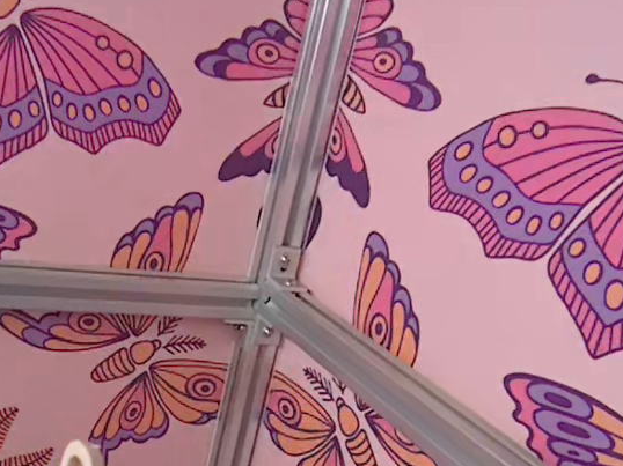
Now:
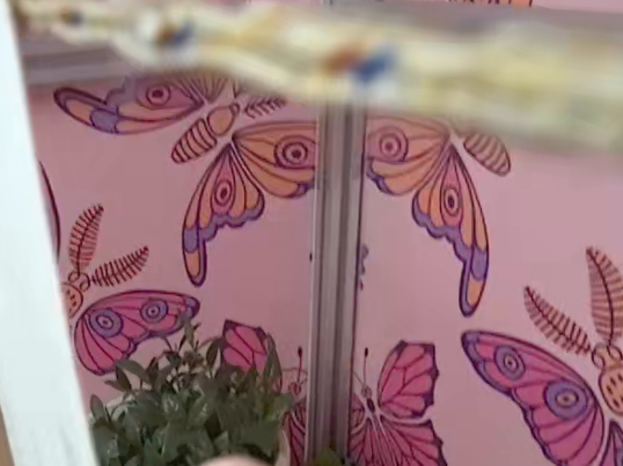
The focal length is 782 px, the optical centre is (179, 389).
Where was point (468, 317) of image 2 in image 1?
out of view
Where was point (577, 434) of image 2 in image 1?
out of view
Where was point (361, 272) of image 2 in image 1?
out of view
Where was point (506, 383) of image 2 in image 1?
out of view
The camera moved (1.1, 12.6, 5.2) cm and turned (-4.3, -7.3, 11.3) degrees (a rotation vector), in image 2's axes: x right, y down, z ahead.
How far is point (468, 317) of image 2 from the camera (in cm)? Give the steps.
Same point in image 1: out of view, so can't triangulate
Depth ≈ 61.3 cm
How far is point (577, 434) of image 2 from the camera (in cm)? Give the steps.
Same point in image 1: out of view, so can't triangulate
Depth ≈ 53.1 cm
